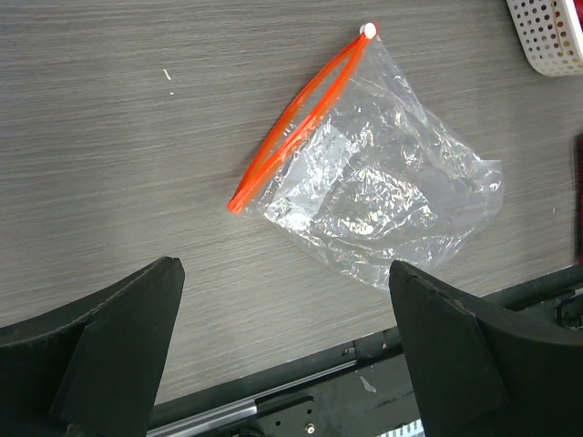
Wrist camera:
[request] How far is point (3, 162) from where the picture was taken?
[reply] around 12.3 inches
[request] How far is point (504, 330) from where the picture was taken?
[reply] around 2.9 inches
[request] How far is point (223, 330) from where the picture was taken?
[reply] around 15.5 inches
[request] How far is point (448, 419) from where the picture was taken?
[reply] around 3.7 inches
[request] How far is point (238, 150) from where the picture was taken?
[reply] around 14.7 inches
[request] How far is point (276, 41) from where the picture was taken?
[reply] around 14.6 inches
